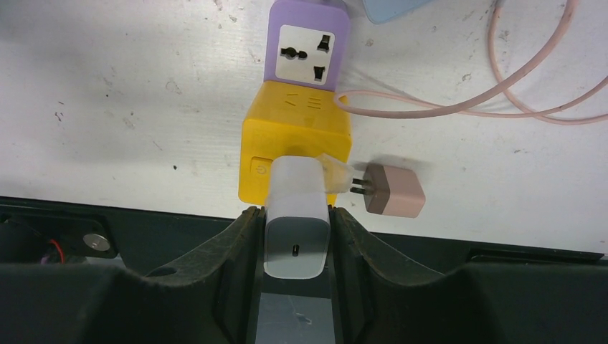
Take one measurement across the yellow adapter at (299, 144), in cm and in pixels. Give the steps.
True size ≈ 5.8 cm
Edges: (242, 141), (351, 148)
Size in the image = √((351 - 242)² + (148 - 141)²) = 109 px
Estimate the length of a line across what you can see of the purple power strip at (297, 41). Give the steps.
True size ≈ 4.8 cm
Edges: (267, 38), (345, 46)
Size in the image = √((345 - 267)² + (46 - 38)²) = 78 px
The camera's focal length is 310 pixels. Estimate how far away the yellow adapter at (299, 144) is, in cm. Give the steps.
Distance from the camera = focal length · true size / size in the image = 310 · 5.8 / 109 = 16.5 cm
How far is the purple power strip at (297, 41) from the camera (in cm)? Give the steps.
Distance from the camera = focal length · true size / size in the image = 310 · 4.8 / 78 = 19.1 cm
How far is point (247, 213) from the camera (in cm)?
12.5
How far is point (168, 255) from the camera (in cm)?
38.2
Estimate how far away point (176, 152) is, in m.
0.287
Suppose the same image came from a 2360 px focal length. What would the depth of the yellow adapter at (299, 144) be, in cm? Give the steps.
Distance from the camera = focal length · true size / size in the image = 2360 · 5.8 / 109 = 125.6 cm
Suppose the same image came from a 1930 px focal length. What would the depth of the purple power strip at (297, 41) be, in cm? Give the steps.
Distance from the camera = focal length · true size / size in the image = 1930 · 4.8 / 78 = 118.8 cm
